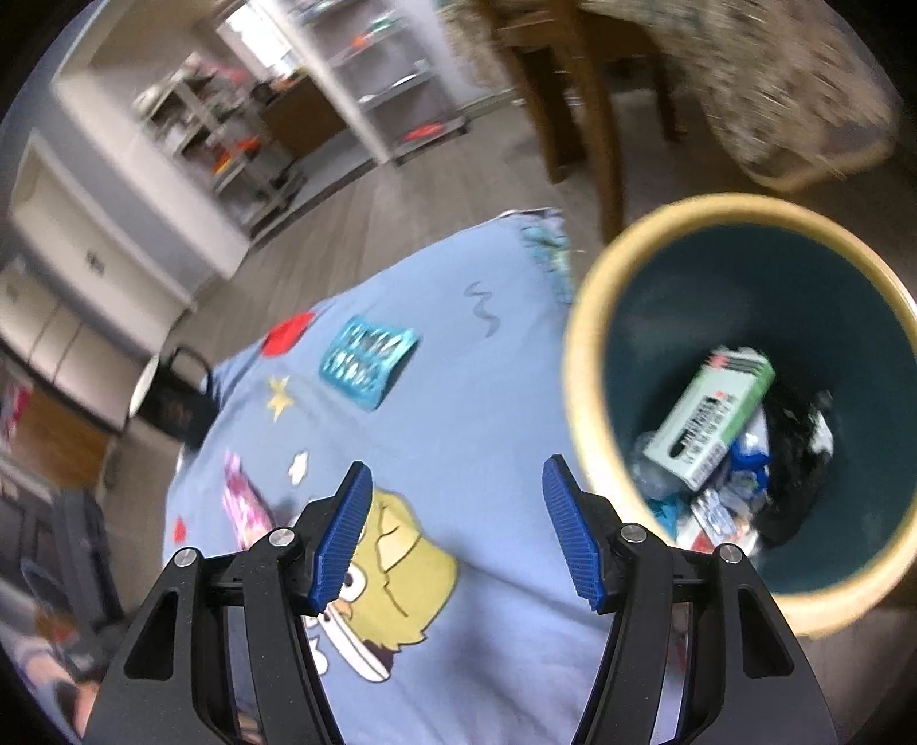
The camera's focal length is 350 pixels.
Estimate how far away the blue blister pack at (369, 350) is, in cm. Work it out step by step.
Real size ≈ 6.6 cm
Edges: (343, 393), (385, 325)
Size in pixels = √((385 − 343)² + (393 − 325)²) = 80 px
Depth = focal length × real size / size in pixels = 350 × 6.6 / 80 = 28.9 cm
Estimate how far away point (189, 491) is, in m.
0.328
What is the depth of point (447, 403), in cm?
22.9
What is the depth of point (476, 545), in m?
0.166
